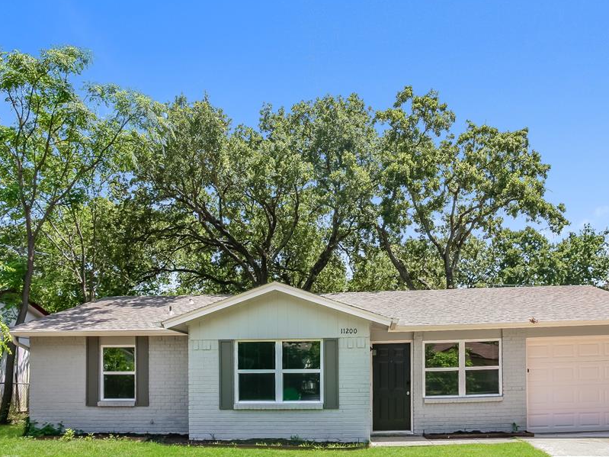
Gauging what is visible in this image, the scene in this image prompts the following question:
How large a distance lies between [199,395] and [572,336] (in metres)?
8.37

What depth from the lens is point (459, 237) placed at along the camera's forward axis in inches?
1091

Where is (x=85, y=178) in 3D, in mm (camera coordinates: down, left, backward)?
(-1572, 6827, -20820)

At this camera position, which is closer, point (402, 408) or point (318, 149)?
point (402, 408)

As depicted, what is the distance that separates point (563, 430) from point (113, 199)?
18003mm

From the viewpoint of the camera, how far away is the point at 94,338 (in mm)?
15425

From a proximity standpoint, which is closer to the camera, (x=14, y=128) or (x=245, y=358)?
(x=245, y=358)

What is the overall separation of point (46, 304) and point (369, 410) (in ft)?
59.4

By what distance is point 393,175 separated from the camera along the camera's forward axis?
2569 centimetres

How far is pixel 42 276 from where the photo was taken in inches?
1026

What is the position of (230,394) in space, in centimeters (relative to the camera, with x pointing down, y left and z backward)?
(346, 154, -1379)

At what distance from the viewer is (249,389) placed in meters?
13.9

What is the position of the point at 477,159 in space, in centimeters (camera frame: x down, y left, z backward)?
(-281, -701, -2644)

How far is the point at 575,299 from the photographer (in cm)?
1596

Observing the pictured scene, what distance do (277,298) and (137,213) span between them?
12.6 metres

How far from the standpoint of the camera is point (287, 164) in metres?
24.3

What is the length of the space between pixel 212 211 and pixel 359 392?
46.1 feet

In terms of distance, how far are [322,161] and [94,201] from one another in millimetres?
8605

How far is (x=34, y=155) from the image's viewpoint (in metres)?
20.3

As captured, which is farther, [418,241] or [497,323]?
[418,241]

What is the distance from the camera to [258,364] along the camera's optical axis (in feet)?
45.8

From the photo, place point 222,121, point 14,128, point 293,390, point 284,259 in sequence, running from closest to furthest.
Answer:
point 293,390 → point 14,128 → point 222,121 → point 284,259

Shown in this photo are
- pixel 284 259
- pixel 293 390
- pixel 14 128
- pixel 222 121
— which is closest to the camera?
pixel 293 390
